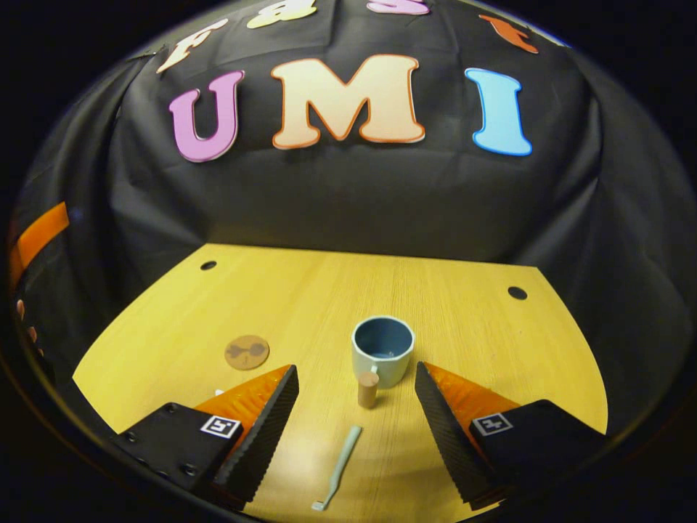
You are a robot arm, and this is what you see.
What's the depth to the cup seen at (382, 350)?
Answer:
About 13.0 inches from the camera.
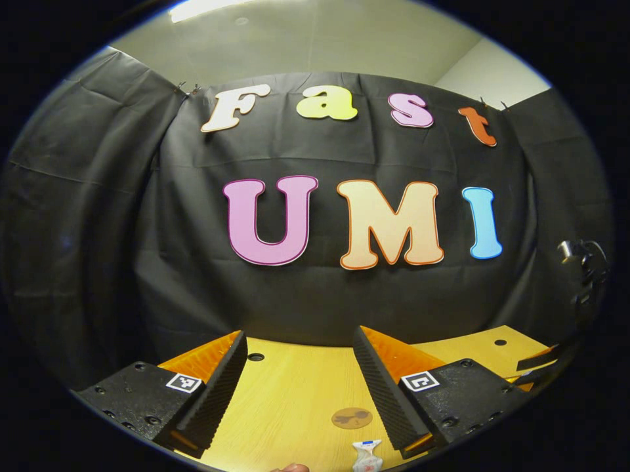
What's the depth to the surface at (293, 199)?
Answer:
About 24.3 inches from the camera.
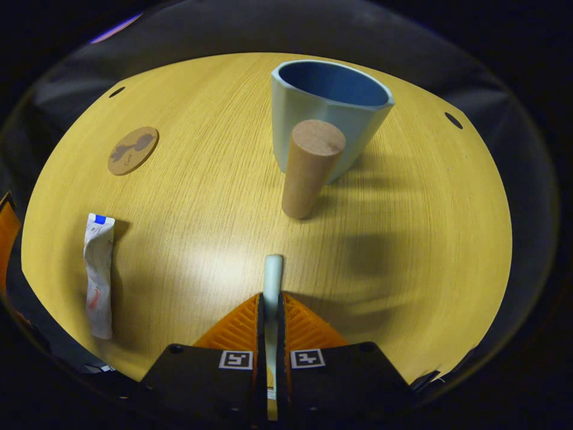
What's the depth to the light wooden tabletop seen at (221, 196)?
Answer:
About 6.5 inches from the camera.
